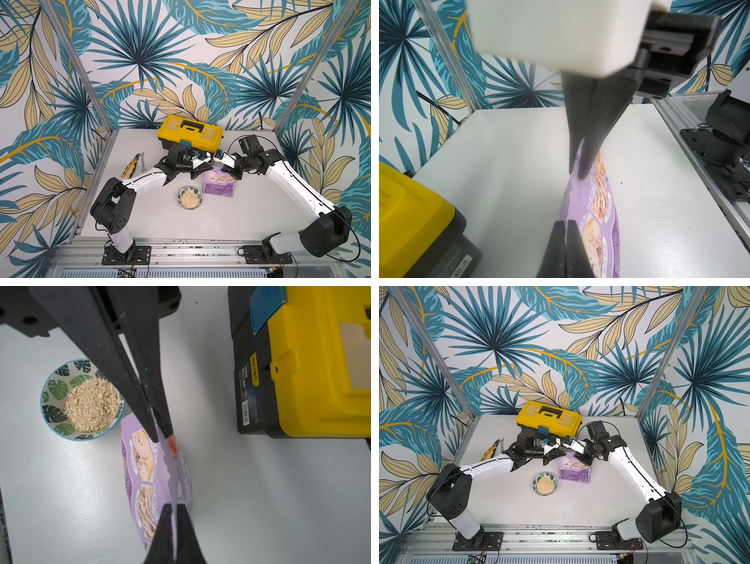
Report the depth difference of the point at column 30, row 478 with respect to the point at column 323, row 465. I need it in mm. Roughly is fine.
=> Roughly -113 millimeters
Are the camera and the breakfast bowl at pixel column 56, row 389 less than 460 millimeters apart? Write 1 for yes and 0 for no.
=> 1
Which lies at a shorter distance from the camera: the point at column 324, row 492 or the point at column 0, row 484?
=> The point at column 0, row 484
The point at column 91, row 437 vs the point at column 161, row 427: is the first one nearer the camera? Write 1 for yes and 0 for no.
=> 0
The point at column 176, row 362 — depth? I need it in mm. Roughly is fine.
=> Roughly 324 millimeters
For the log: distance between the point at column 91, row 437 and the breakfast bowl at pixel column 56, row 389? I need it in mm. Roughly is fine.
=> Roughly 95 millimeters
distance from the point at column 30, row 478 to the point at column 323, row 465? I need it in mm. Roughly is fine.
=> Roughly 563 millimeters
